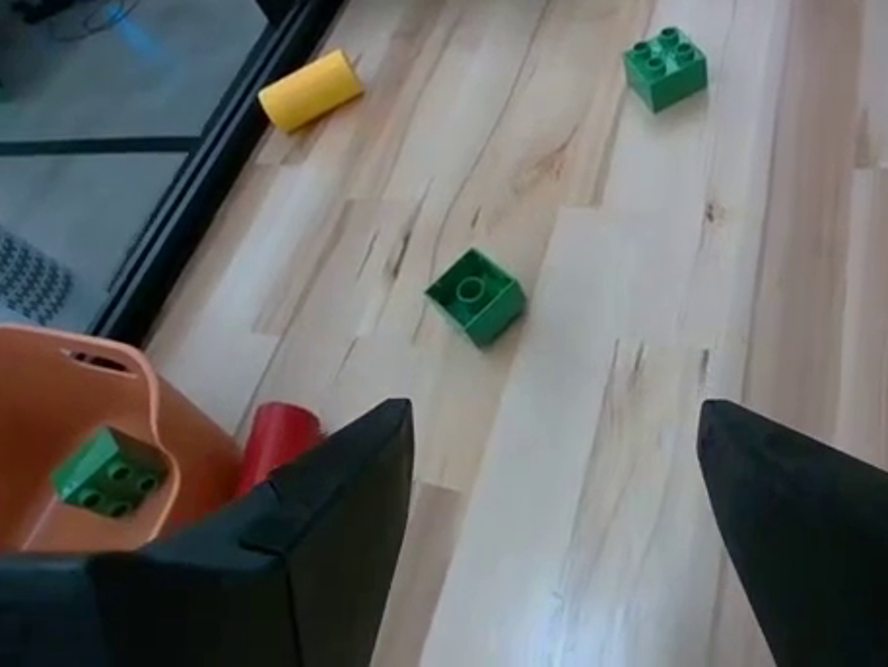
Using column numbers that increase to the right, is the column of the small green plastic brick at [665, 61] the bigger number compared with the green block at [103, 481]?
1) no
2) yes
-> 2
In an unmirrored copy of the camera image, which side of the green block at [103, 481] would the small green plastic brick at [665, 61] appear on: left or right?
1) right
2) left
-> 1
